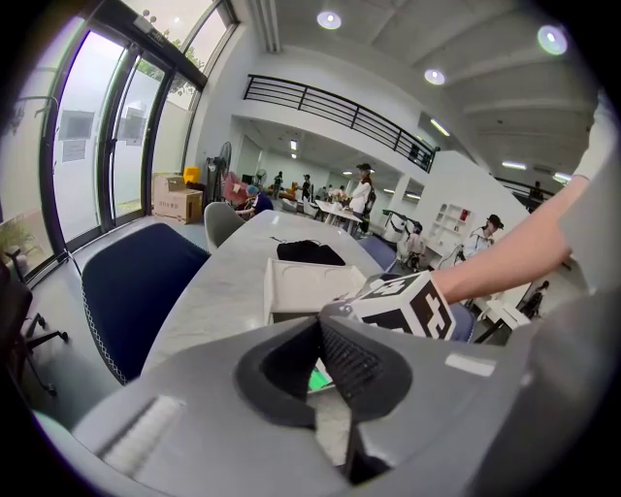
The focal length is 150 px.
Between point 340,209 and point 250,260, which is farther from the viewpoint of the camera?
point 340,209

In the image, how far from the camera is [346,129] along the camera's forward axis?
9.879 ft

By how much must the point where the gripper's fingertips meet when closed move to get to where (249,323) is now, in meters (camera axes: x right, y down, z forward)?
(-0.128, 0.092, 0.135)

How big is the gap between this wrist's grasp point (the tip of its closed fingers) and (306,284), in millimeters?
188

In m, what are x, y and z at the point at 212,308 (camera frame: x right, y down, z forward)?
(-0.200, 0.121, 0.242)

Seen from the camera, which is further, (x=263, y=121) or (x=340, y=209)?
(x=263, y=121)

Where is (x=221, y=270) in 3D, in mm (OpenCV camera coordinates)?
(-241, 62, 346)

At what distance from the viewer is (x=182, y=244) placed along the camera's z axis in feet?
1.152

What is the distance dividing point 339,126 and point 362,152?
89.6 cm

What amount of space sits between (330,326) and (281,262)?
25.9 centimetres

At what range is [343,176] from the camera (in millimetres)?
5163

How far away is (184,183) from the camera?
192.9 cm

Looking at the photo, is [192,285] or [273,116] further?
[273,116]

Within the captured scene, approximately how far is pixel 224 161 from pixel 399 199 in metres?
4.468

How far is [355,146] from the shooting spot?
3.191m

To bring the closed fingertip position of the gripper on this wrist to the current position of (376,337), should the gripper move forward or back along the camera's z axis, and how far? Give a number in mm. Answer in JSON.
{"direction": "back", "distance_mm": 41}

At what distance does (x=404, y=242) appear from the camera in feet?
10.949

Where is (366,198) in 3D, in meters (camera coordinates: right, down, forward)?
(0.851, -0.777, 2.206)

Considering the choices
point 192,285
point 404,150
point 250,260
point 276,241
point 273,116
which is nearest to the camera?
point 192,285

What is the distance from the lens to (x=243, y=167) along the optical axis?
424.9 centimetres

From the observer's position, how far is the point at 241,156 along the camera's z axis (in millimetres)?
3889

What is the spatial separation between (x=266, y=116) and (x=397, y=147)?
139.11 inches

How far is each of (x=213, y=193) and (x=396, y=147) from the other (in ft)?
15.301

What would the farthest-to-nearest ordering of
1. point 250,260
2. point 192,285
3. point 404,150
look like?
1. point 404,150
2. point 250,260
3. point 192,285

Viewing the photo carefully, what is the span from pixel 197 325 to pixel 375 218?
4277mm

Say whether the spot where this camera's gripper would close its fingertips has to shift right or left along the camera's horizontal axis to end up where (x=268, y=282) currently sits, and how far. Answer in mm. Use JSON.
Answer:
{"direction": "left", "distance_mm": 96}

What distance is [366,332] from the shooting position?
7.6 centimetres
